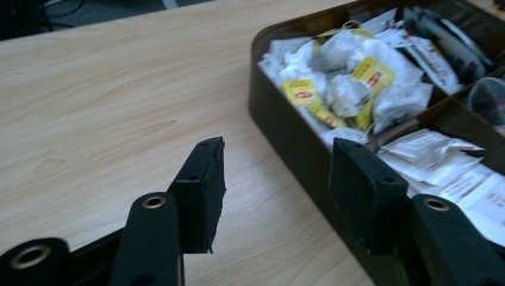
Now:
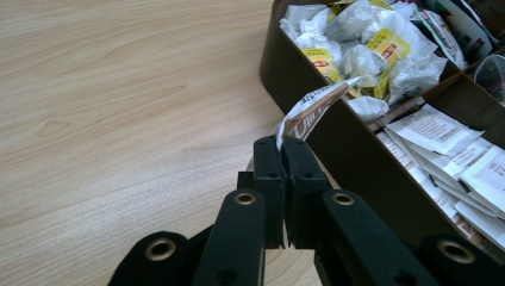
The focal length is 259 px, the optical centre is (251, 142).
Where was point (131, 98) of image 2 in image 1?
[123, 134]
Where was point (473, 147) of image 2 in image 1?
[470, 175]
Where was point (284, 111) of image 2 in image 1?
[271, 142]
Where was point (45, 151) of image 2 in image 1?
[39, 188]
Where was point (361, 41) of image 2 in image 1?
[347, 70]
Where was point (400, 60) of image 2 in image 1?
[386, 87]
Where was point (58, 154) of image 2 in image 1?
[51, 190]
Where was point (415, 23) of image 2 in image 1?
[400, 50]
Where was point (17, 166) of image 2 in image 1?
[12, 203]
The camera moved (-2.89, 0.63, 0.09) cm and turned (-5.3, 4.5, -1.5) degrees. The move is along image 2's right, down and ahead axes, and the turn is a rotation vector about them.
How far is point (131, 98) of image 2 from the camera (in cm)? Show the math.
In image 1: (123, 134)
Lens distortion: small
With the camera's turn undone = (123, 134) rotated by (5.3, -4.5, 1.5) degrees = (96, 105)
Shift in x = 96 - 131 = -35 px
Pixels from centre = 96 - 251 = -155 px
Depth = (focal length * move right - pixels from centre * move ahead) / shift = (259 * (-2.89) - (-155) * 0.09) / (-35) = (-748.51 - (-13.95)) / (-35) = -734.56 / (-35) = 21.0 cm
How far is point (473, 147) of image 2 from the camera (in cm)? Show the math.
In image 1: (470, 175)
Lens distortion: small
With the camera's turn undone = (470, 175) rotated by (5.3, -4.5, 1.5) degrees = (435, 155)
Shift in x = 435 - 473 = -38 px
Pixels from centre = 435 - 251 = 184 px
Depth = (focal length * move right - pixels from centre * move ahead) / shift = (259 * (-2.89) - 184 * 0.09) / (-38) = (-748.51 - 16.56) / (-38) = -765.07 / (-38) = 20.1 cm
